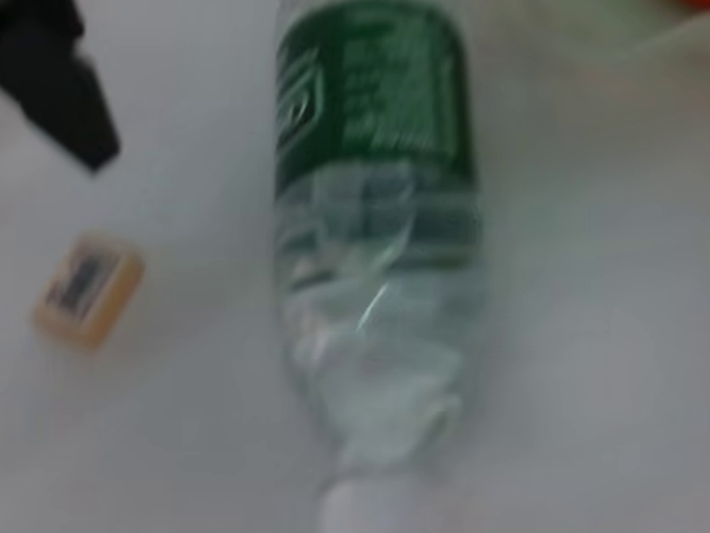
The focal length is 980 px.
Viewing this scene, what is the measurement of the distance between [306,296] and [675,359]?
0.11m

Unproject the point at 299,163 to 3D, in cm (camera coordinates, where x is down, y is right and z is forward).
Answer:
(-2.8, -1.5, 26.9)

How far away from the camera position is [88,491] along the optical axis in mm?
300

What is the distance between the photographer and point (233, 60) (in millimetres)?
362

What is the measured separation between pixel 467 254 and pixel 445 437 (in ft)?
0.18

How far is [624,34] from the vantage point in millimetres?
330

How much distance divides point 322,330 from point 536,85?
0.408 ft

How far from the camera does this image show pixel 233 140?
0.35 meters

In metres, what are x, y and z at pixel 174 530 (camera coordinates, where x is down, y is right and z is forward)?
(0.077, -0.052, 0.288)

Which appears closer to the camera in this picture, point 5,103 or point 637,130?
point 637,130

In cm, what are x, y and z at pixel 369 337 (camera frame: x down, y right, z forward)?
(1.9, 0.4, 26.0)

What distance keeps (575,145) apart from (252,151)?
110mm

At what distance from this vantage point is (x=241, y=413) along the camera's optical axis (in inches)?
11.84

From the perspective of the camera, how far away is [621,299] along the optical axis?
29.2 cm

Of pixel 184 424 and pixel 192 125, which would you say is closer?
pixel 184 424

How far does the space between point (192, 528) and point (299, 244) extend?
0.09 m

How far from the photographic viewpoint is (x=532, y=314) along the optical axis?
296 millimetres

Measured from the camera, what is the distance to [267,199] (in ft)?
1.09

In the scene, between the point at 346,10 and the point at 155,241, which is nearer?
the point at 346,10

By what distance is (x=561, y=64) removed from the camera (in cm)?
33.2

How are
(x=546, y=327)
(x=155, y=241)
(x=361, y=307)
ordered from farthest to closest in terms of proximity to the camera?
(x=155, y=241) → (x=546, y=327) → (x=361, y=307)

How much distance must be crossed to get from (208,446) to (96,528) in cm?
4.0

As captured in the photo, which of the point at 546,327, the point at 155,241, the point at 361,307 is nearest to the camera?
the point at 361,307
